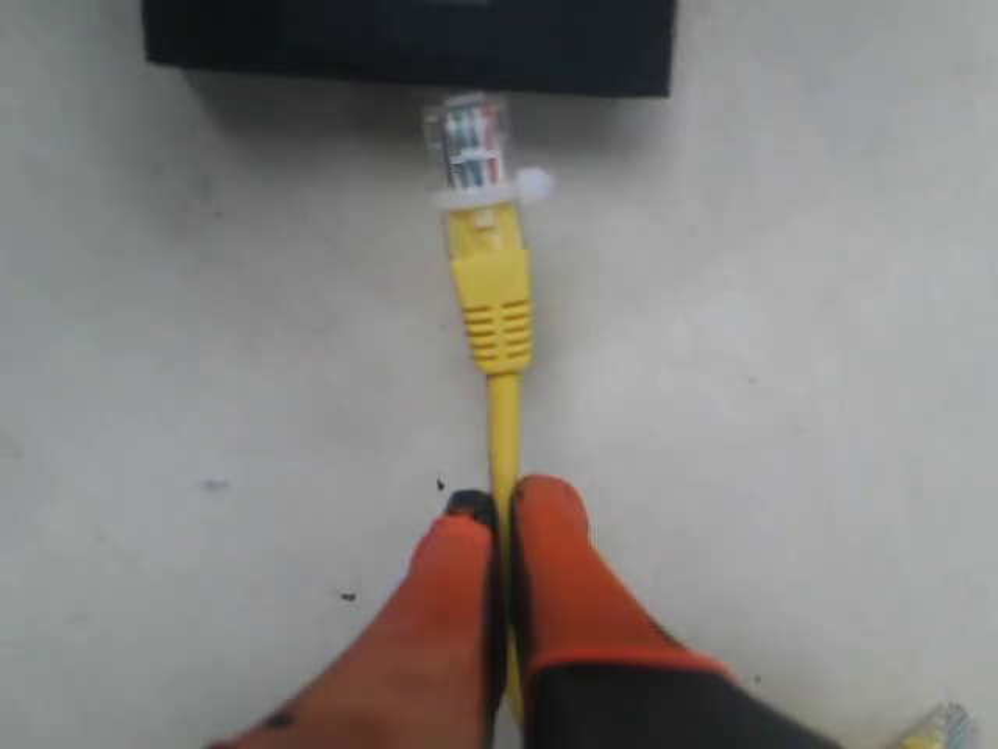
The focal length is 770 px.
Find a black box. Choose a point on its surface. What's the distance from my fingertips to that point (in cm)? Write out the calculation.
Where the fingertips would meet: pixel (507, 558), depth ≈ 12.0 cm
Black box: pixel (608, 47), depth ≈ 12.7 cm
Forward = object depth - fingertip depth = 12.7 - 12.0 = 0.7 cm
Right of the fingertips ≈ 1.7 cm
Down from the fingertips ≈ -8.2 cm
Distance = √(forward² + right² + down²) = √(0.7² + 1.7² + (-8.2)²) = 8.4 cm
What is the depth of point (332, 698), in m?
0.067
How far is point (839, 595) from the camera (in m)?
0.197
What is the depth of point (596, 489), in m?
0.175
